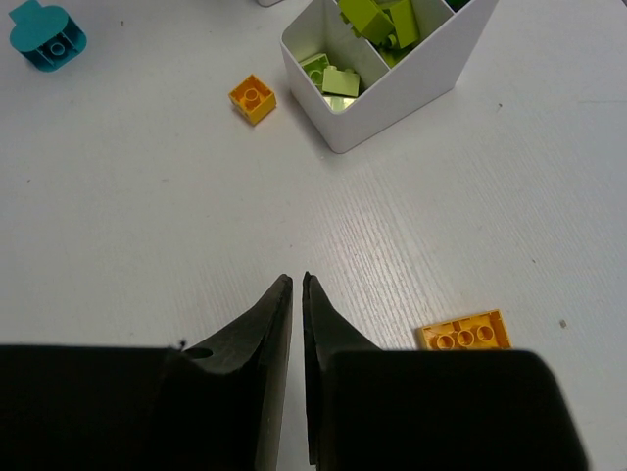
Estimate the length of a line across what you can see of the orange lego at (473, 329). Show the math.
Physical size ≈ 6.9 cm
Endpoints: (415, 331), (505, 329)
Size in pixels = √((505 − 415)² + (331 − 329)²) = 90 px
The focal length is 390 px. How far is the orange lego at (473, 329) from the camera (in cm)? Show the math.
Depth = focal length × physical size ÷ size in pixels = 390 × 6.9 ÷ 90 = 29.9 cm
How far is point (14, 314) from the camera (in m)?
0.346
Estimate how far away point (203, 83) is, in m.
0.394
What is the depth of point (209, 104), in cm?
38.8
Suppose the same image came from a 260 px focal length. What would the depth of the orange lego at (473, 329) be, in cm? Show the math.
Depth = focal length × physical size ÷ size in pixels = 260 × 6.9 ÷ 90 = 19.9 cm
